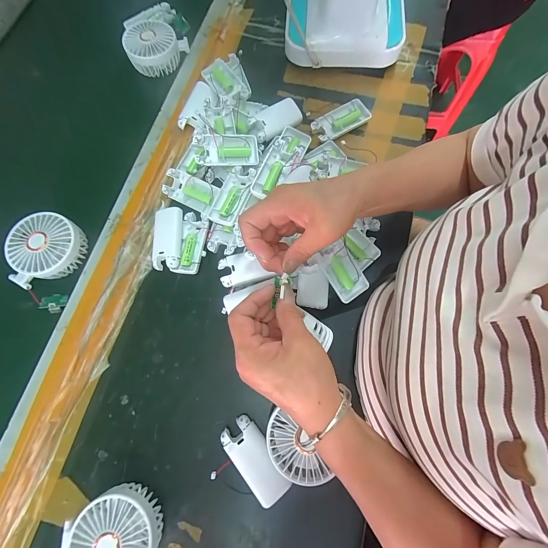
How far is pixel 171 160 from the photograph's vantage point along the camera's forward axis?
0.434m

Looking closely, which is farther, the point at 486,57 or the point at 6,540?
the point at 486,57

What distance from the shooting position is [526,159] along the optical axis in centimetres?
20.8

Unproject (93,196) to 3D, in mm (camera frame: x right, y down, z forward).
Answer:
(-682, -292, 1003)

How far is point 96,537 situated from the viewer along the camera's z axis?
0.271 m

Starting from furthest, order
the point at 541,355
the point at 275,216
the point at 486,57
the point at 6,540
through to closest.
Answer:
the point at 486,57 > the point at 6,540 > the point at 275,216 > the point at 541,355

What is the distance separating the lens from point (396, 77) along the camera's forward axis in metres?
0.466

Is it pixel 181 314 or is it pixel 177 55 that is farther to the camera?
pixel 177 55

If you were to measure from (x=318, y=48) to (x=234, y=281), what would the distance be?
41.0 cm

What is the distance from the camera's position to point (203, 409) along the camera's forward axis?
1.118 ft

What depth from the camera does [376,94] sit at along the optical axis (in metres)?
0.459

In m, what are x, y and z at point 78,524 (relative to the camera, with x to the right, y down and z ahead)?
(-0.203, 0.261, 0.276)

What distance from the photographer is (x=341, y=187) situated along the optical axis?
226 mm

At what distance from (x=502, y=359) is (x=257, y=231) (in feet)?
0.616

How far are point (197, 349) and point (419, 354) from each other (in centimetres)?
26.9

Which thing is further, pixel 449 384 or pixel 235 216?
pixel 235 216

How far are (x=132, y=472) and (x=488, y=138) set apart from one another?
53.6 cm

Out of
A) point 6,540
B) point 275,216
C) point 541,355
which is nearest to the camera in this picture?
point 541,355

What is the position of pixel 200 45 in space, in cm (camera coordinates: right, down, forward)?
(-13.7, -42.7, 49.7)

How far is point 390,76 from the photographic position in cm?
46.3

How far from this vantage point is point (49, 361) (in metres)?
0.352

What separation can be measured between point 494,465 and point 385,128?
46.0cm

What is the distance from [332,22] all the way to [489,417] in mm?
551
